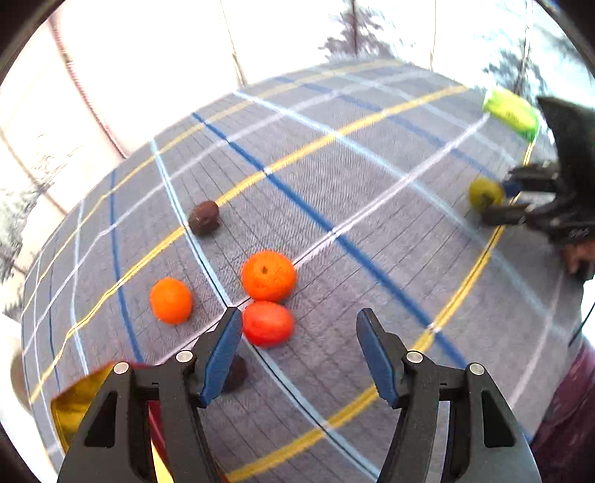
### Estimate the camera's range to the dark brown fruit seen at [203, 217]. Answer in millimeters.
188

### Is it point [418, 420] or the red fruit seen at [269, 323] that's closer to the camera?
point [418, 420]

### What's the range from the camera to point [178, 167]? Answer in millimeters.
278

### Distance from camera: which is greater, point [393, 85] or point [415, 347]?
point [393, 85]

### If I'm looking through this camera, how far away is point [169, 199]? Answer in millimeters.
245

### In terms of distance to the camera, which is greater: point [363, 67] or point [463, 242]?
point [363, 67]

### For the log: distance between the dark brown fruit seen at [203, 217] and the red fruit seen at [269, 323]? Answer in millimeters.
113

